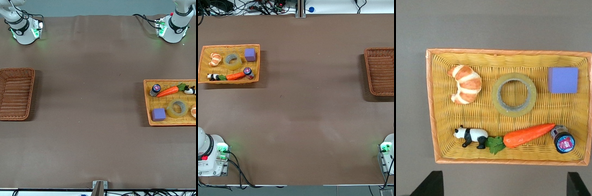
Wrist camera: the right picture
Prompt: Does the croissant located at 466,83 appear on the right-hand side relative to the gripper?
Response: nope

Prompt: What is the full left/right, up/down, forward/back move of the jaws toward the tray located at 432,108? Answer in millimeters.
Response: 200 millimetres to the left; 23 millimetres up; 354 millimetres forward

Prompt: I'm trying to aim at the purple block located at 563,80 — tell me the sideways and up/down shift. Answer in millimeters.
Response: 117 millimetres to the right; 91 millimetres up

